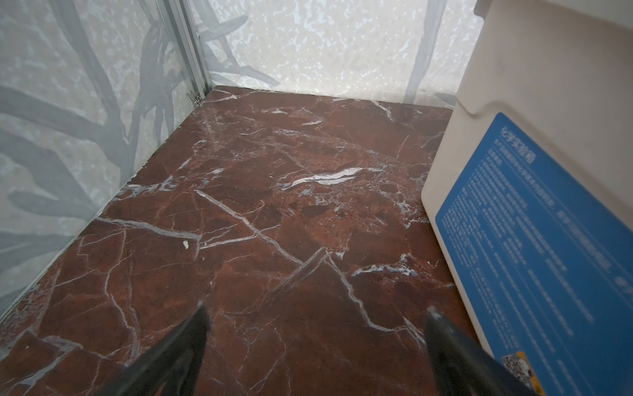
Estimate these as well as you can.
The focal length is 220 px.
- Does the camera see the surface at 143,281 from a shorter distance than the big white tub at 548,86? True or false?
- False
- Does the camera see the surface at 192,142 from a shorter distance than the surface at 403,299? True or false?
- False
- Does the camera see the surface at 105,358 from a shorter distance than the surface at 577,179? True or false?
- False
- Does the camera see the surface at 564,90 from a shorter distance than the surface at 430,243? True or false?
- True
- So how far is the surface at 143,281 from the surface at 192,142? Tell me briefly.
- About 6.9 inches, straight-line.
- Give me the direct distance from the big white tub at 548,86 to the surface at 577,179. Tell me briefly.
- About 1.7 inches.
